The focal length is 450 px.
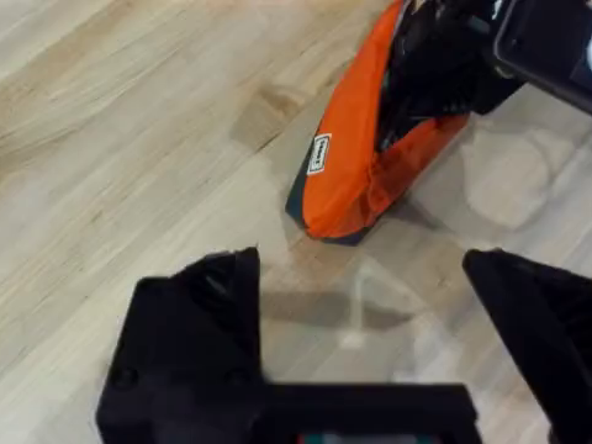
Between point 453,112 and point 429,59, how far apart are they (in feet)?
0.215

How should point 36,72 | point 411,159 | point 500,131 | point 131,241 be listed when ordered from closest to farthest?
point 411,159, point 131,241, point 36,72, point 500,131

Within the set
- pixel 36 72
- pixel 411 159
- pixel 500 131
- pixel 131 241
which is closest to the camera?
pixel 411 159

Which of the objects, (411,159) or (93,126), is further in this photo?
(93,126)

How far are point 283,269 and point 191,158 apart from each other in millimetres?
139

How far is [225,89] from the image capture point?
453 mm

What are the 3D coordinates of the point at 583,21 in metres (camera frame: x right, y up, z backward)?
(0.154, 0.107, -0.255)

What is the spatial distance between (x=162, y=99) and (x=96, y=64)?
77mm

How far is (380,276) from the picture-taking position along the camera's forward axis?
42.2 cm

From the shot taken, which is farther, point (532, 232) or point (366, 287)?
point (532, 232)

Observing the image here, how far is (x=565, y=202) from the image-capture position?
1.529 feet

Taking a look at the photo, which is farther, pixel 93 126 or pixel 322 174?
pixel 93 126

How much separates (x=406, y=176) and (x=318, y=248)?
0.331 feet

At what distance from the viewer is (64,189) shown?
15.99 inches

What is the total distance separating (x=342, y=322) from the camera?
0.407 meters

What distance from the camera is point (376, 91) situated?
0.355m

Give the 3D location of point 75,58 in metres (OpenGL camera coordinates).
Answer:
(-0.224, 0.166, -0.442)

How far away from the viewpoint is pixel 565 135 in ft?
1.597

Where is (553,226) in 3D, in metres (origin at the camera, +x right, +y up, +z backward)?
(0.249, -0.004, -0.458)

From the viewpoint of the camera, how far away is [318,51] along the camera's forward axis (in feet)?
1.568

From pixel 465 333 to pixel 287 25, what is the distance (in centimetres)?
35.6

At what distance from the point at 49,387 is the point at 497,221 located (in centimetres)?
43.4

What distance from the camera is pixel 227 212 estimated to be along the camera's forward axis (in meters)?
0.420
